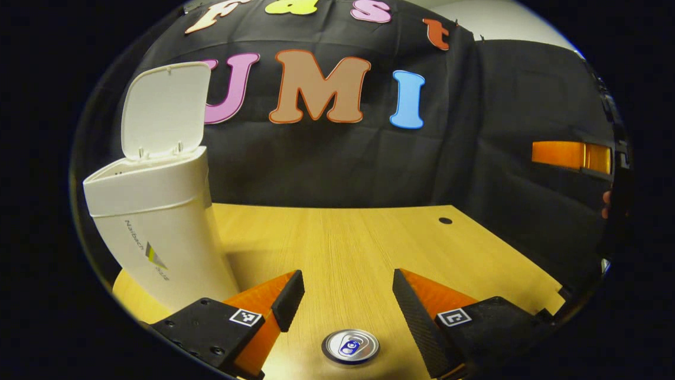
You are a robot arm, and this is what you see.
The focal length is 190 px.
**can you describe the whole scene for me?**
a two-fingered gripper with orange and black jaws is reaching over a light wooden table, with a metal can between the fingers. a white bin with its lid open stands on the left. behind it all is a black cloth with big colorful letters on it.

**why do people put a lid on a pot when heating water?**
it keeps the heat in so the water boils faster.

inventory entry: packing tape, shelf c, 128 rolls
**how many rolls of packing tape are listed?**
128 rolls

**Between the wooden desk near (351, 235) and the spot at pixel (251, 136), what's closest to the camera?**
the wooden desk near (351, 235)

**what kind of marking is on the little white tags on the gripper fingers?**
black and white square codes

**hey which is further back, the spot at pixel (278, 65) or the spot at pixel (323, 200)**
the spot at pixel (323, 200)

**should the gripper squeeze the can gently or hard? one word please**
gently

